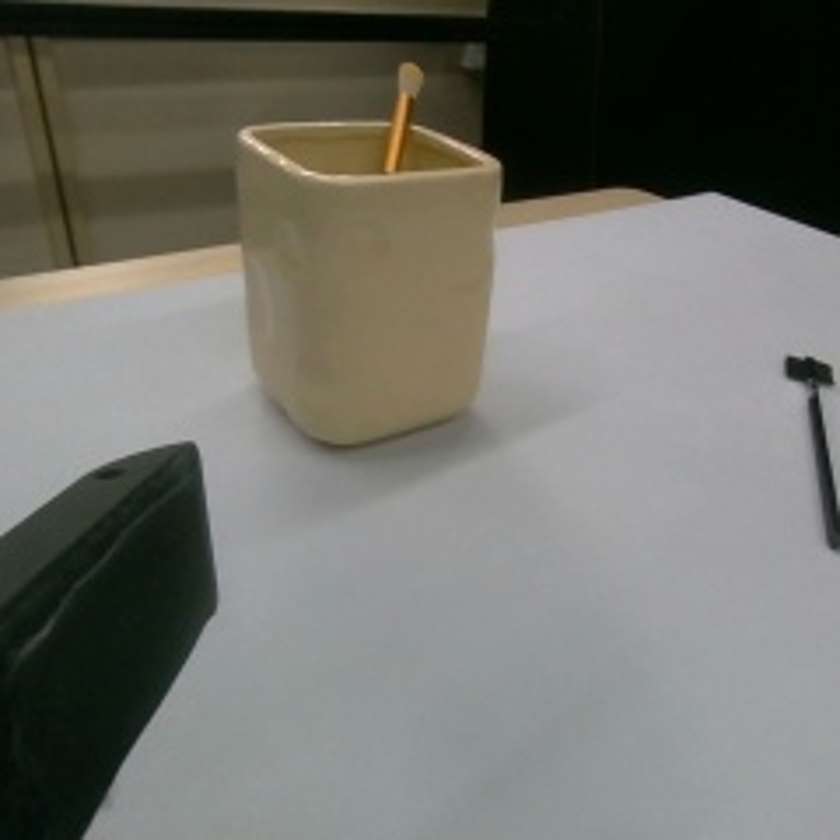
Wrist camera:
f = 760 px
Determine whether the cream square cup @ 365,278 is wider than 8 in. no
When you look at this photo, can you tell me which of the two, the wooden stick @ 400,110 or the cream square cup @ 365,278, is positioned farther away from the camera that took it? wooden stick
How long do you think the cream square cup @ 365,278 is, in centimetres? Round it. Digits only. 14
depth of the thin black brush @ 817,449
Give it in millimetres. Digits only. 339
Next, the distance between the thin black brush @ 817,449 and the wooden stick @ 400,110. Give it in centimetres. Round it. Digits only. 23
